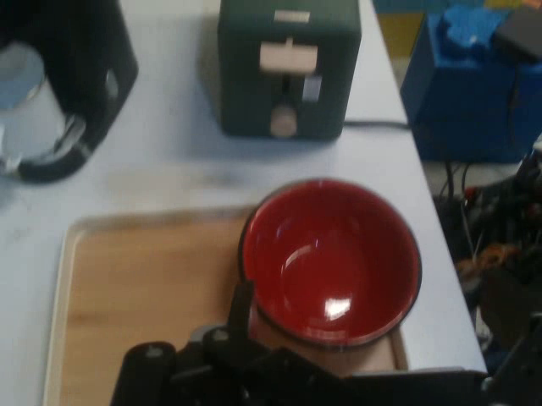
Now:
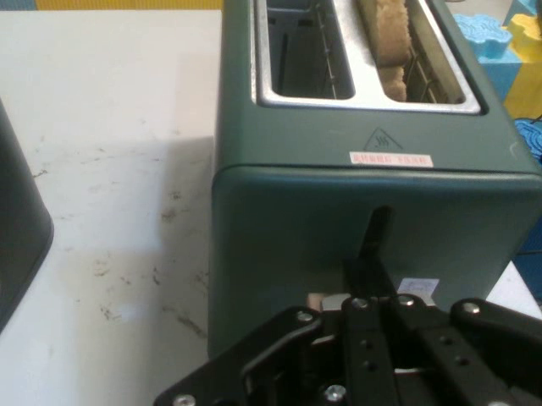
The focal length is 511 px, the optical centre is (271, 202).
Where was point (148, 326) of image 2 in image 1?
[191, 117]
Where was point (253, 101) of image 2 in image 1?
out of view
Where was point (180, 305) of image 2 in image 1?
[208, 108]
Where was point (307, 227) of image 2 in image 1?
[258, 47]
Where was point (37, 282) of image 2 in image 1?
[132, 93]
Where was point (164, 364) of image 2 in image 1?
[200, 133]
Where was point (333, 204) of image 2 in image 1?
[267, 36]
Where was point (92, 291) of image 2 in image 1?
[161, 99]
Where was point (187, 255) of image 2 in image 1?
[211, 83]
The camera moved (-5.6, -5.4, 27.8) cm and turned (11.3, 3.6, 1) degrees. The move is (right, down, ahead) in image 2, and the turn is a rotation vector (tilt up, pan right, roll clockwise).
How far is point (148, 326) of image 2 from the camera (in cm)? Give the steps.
In image 1: (191, 117)
Lens distortion: small
Without the rotation = (191, 117) rotated by (-11.3, -3.6, -1) degrees = (158, 220)
Disparity in y = 220 - 326 = -106 px
Pixels from centre = 220 - 202 = 18 px
Depth = (focal length * move down - pixels from centre * move ahead) / disparity = (511 * (-5.4) - 18 * 27.8) / (-106) = (-2759.4 - 500.4) / (-106) = -3259.8 / (-106) = 30.8 cm
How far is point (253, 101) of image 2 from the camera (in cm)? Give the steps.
In image 1: out of view, so can't triangulate
Estimated depth ≈ 20.2 cm
